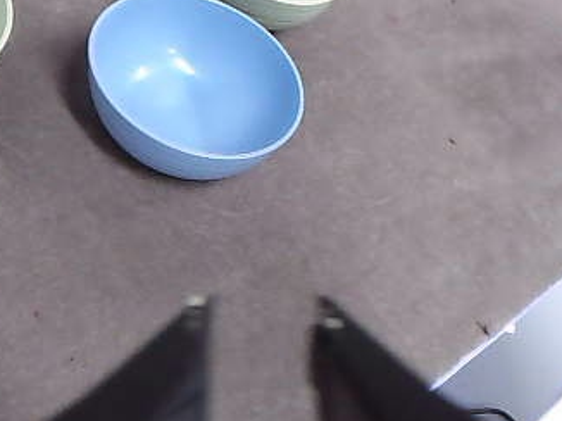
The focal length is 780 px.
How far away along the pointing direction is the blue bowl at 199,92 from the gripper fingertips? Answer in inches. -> 16.1 inches
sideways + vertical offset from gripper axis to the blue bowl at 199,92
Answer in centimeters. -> Left: 4.4 centimeters; down: 6.9 centimeters
